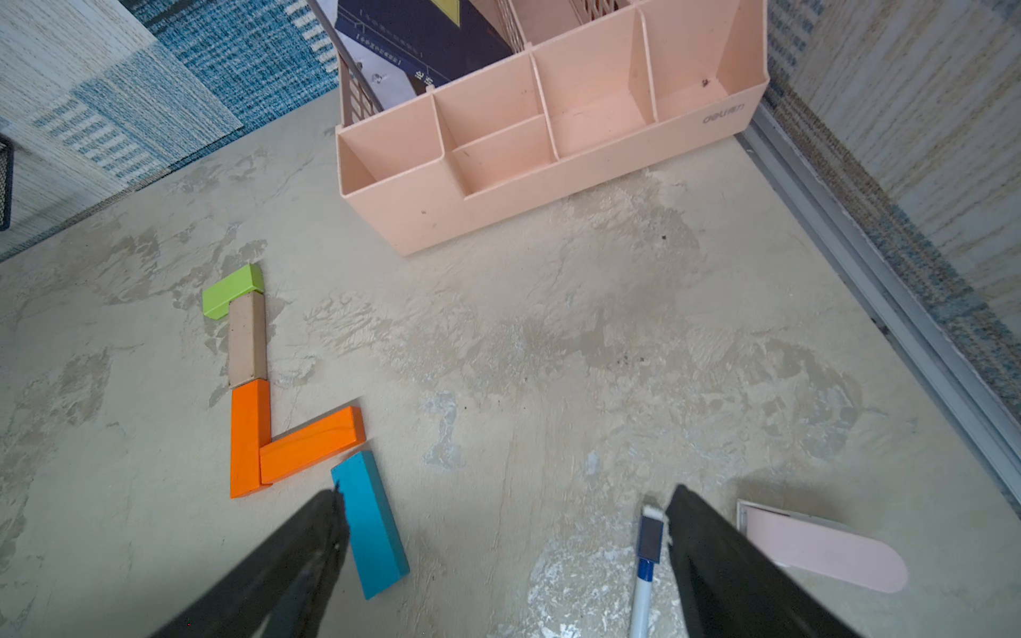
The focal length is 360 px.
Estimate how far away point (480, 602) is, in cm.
24.3
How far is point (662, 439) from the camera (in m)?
0.250
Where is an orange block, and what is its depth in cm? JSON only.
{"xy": [335, 433], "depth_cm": 29.5}
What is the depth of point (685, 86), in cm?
32.7
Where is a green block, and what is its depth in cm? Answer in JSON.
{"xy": [242, 280], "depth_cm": 37.6}
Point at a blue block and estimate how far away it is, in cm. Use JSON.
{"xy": [381, 561], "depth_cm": 25.3}
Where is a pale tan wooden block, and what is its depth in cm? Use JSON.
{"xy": [246, 337], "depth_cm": 35.0}
